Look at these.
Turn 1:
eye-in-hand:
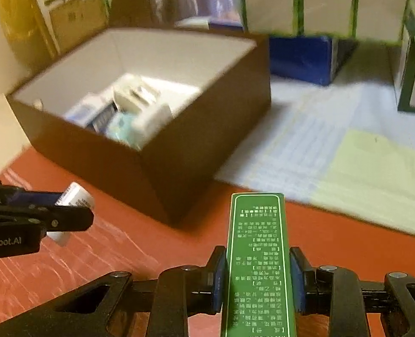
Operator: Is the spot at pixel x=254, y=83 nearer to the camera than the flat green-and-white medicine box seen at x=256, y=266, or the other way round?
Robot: That's the flat green-and-white medicine box seen at x=256, y=266.
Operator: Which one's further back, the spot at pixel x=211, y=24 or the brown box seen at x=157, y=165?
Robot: The spot at pixel x=211, y=24 is further away.
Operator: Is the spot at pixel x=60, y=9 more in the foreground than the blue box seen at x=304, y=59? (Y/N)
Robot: N
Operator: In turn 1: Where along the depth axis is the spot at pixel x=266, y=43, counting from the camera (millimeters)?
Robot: 389 mm from the camera.
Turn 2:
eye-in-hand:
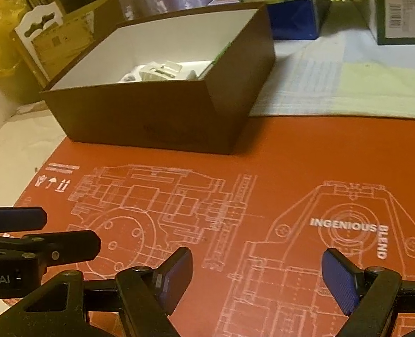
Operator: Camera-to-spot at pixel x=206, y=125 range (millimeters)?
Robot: I'd say 391 mm.
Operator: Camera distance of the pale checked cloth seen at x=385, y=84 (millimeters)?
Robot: The depth is 418 mm.
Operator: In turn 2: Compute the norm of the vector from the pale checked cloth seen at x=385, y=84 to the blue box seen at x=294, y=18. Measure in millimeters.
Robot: Somewhere around 235 mm.
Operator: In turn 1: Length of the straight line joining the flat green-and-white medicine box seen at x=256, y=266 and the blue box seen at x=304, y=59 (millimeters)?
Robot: Looks like 429 mm.
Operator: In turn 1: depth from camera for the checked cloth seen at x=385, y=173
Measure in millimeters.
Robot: Around 337 mm.
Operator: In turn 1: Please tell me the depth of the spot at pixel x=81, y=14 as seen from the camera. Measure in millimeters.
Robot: 1165 mm or so.
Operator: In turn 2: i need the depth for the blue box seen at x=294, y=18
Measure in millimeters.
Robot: 551 mm or so.
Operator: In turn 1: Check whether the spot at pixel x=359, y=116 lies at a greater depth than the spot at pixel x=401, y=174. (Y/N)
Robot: Y
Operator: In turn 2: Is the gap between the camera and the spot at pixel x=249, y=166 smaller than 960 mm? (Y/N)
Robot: Y
